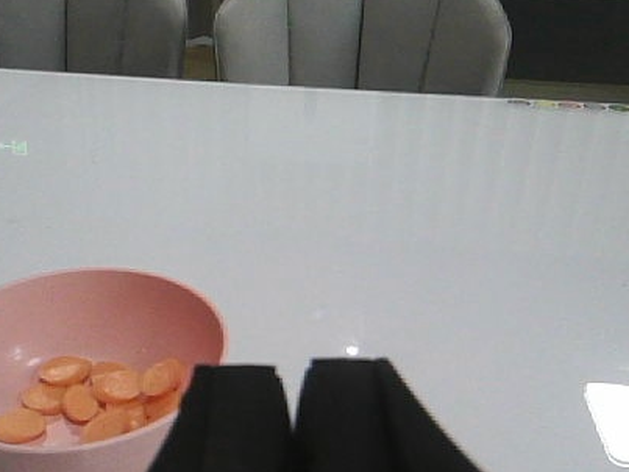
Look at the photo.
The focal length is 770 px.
Question: Quick one: pixel [241, 88] nearer the lens than pixel [506, 228]? Write 1 for yes and 0 for no.
Answer: 0

Question: Quick one: pixel [408, 286] nearer the lens than pixel [412, 32]? Write 1 for yes and 0 for no.
Answer: 1

Question: Quick one: pixel [42, 42] nearer the lens than pixel [512, 252]? Write 1 for yes and 0 for no.
Answer: 0

Question: Give the depth of pixel [437, 446] relative to the camera. Measure in millimeters. Leave out the unit.
Answer: 91

Question: If you stretched a string from pixel [506, 228] straight to pixel [437, 446], how long would it be, in millimeters? Leave out the unit.
Answer: 550

Question: How far apart are pixel [408, 286] and pixel [412, 32] in real space, point to point, in millimeters? Leave out the unit.
Answer: 852

